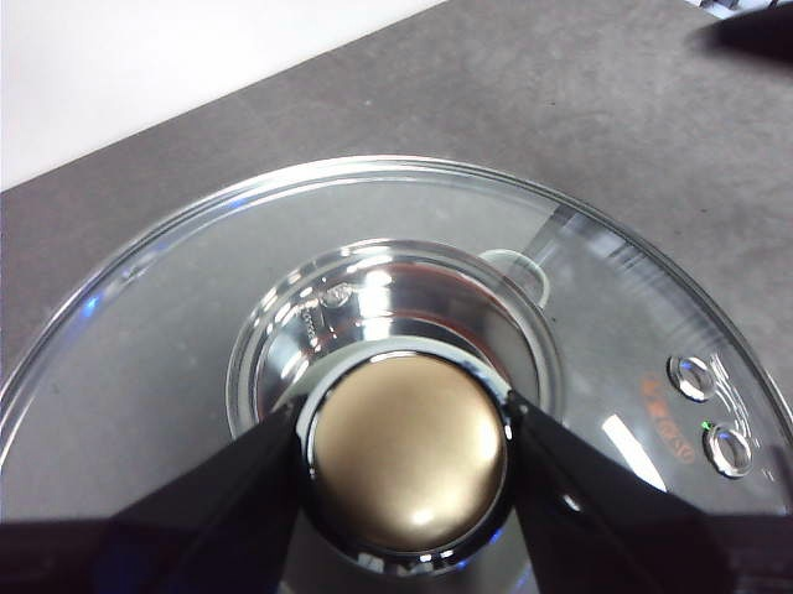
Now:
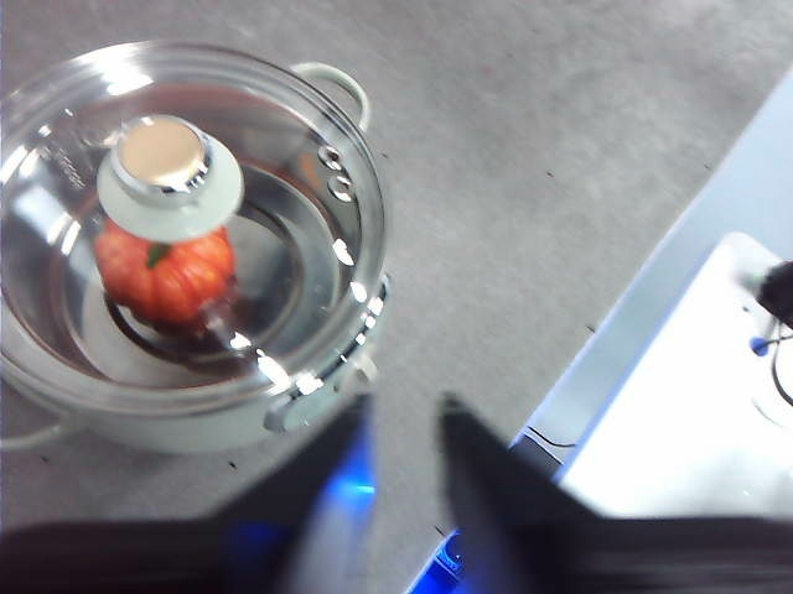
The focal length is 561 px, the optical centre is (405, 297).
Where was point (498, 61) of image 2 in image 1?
[666, 237]
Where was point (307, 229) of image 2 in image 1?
hidden
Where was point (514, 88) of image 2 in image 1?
[683, 262]
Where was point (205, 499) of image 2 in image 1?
out of view
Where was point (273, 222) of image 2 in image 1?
hidden
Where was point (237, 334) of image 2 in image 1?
hidden
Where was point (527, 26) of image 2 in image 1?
[695, 207]
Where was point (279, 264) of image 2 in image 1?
hidden
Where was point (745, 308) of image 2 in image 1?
out of view
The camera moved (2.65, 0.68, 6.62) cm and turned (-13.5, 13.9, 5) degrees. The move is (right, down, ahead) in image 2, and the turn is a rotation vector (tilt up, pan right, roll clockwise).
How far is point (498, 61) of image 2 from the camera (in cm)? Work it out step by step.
Match in image 1: (666, 237)
Lens distortion: small
Corrected for the turn = (666, 237) rotated by (13.5, -13.9, -5) degrees = (512, 90)
Parallax in y = 90 - 61 = 29 px
Pixels from centre = 90 - 297 = -207 px
Depth = (focal length * move down - pixels from centre * move ahead) / parallax = (561 * 0.68 - (-207) * 6.62) / 29 = (381.48 - (-1370.34)) / 29 = 1751.82 / 29 = 60.4 cm
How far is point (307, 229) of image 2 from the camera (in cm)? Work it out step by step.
Match in image 1: hidden, so can't triangulate
Estimated depth ≈ 44.7 cm
